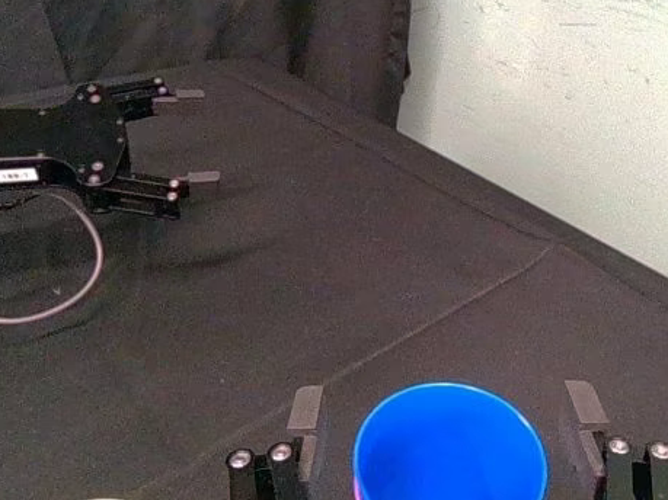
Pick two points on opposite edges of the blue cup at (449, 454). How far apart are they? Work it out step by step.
Real size ≈ 6.6 cm
Edges: (353, 460), (544, 450)
Size in the image = √((544 − 353)² + (460 − 450)²) = 191 px
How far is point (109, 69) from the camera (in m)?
0.723
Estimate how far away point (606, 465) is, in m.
0.151
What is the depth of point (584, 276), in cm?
42.5
